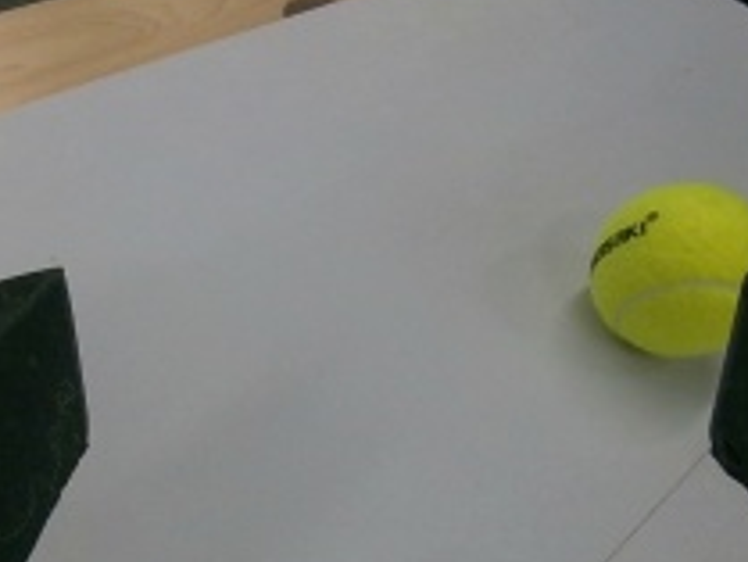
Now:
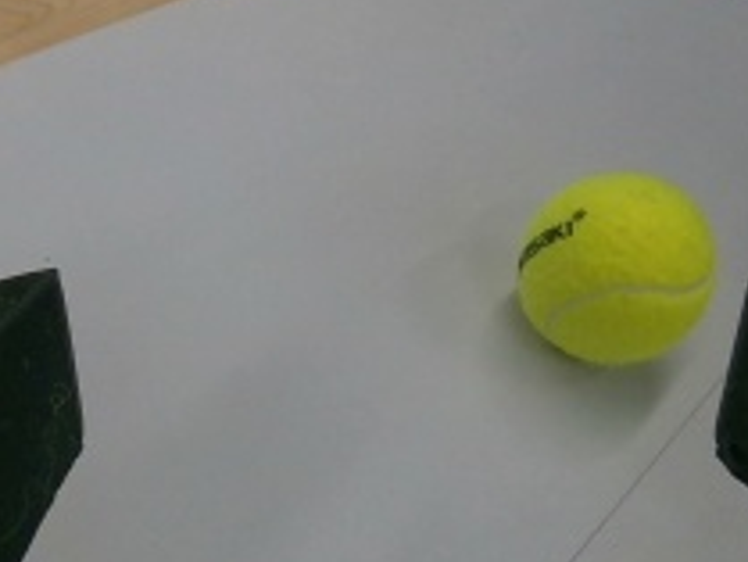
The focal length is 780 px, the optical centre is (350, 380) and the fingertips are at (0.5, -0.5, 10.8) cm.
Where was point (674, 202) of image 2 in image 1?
[739, 208]
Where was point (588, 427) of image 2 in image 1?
[646, 418]
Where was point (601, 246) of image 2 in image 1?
[673, 243]
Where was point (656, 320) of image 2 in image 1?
[721, 313]
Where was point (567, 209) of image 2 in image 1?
[640, 212]
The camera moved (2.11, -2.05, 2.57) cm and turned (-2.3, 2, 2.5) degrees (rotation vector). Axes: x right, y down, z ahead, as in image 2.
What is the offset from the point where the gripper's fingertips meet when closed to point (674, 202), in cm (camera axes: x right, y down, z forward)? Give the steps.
In image 1: (739, 208)
Lens distortion: small
With the camera's turn undone = (739, 208) rotated by (2.3, -2, -2.5) degrees = (701, 162)
Disparity in y = 162 - 202 = -40 px
Pixels from centre = 162 - 380 = -218 px
Depth = (focal length × move down - pixels from centre × move ahead) / disparity = (780 × (-2.05) - (-218) × 2.57) / (-40) = (-1599 - (-560.26)) / (-40) = -1038.74 / (-40) = 26.0 cm
Right of the camera = (x - centre x) × depth / focal length = (674 - 350) × 26.0 / 780 = 10.8 cm
Down from the camera = (y - centre y) × depth / focal length = (202 - 380) × 26.0 / 780 = -5.9 cm
From the fingertips = (right, down, depth) - fingertips = (10.8, -5.9, 26.0) - (0.5, -0.5, 10.8) = (10.3, -5.4, 15.2) cm
Is that point where the fingertips would close? no
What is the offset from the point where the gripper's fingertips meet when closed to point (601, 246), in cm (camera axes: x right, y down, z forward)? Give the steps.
In image 1: (673, 243)
Lens distortion: small
With the camera's turn undone = (673, 243) rotated by (2.3, -2, -2.5) degrees = (637, 199)
Disparity in y = 199 - 246 = -47 px
Pixels from centre = 199 - 380 = -181 px
Depth = (focal length × move down - pixels from centre × move ahead) / disparity = (780 × (-2.05) - (-181) × 2.57) / (-47) = (-1599 - (-465.17)) / (-47) = -1133.83 / (-47) = 24.1 cm
Right of the camera = (x - centre x) × depth / focal length = (601 - 350) × 24.1 / 780 = 7.8 cm
Down from the camera = (y - centre y) × depth / focal length = (246 - 380) × 24.1 / 780 = -4.1 cm
From the fingertips = (right, down, depth) - fingertips = (7.8, -4.1, 24.1) - (0.5, -0.5, 10.8) = (7.3, -3.6, 13.3) cm
Is that point where the fingertips would close? no
